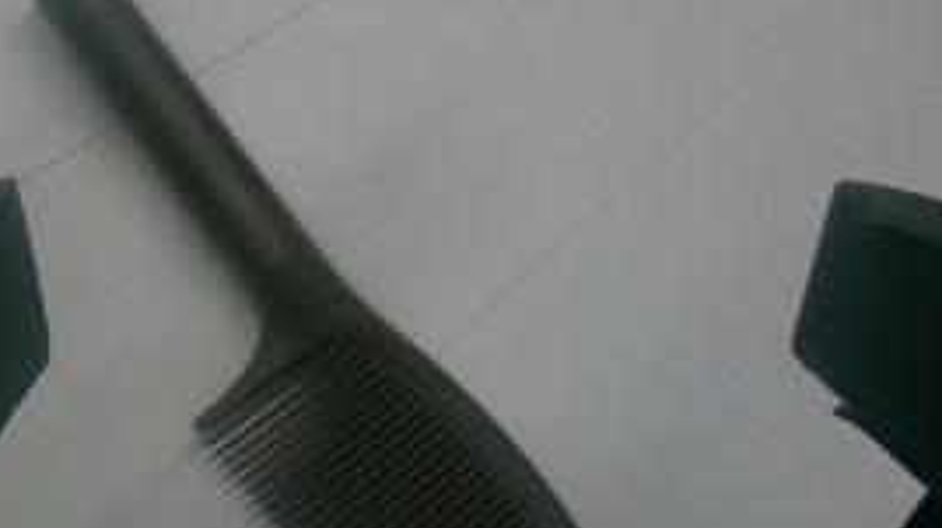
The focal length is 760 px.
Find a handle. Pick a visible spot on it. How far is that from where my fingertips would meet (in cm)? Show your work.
Where the fingertips would meet: at (405, 243), depth ≈ 10.8 cm
Handle: at (239, 211), depth ≈ 17.2 cm
Ahead = object depth - fingertip depth = 17.2 - 10.8 = 6.4 cm
Right of the fingertips ≈ -3.4 cm
Down from the fingertips ≈ -1.0 cm
Total distance = √(ahead² + right² + down²) = √(6.4² + (-3.4)² + (-1.0)²) = 7.3 cm
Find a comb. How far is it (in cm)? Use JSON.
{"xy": [383, 473], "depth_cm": 16.8}
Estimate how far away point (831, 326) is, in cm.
8.4
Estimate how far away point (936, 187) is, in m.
0.22
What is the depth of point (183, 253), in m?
0.18
